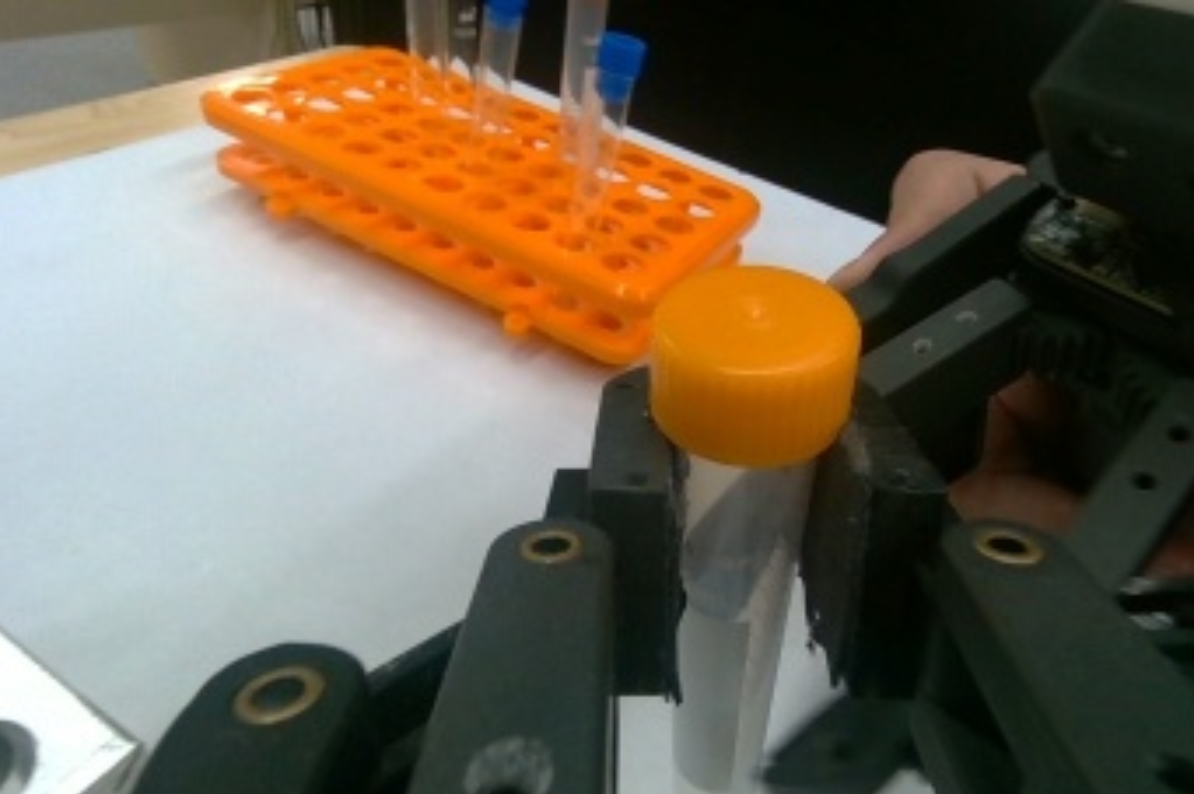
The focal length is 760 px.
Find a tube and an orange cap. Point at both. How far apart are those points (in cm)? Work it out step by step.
Tube: at (737, 578), depth ≈ 9.4 cm
Orange cap: at (754, 362), depth ≈ 8.2 cm
Difference across the image ≈ 2.6 cm
Depth difference = 9.4 - 8.2 = 1.2 cm
Straight-line distance = √(difference across the image² + depth difference²) = √(2.6² + 1.2²) = 2.9 cm
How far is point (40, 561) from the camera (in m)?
0.217
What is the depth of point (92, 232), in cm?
33.5
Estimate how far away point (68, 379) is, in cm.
27.0
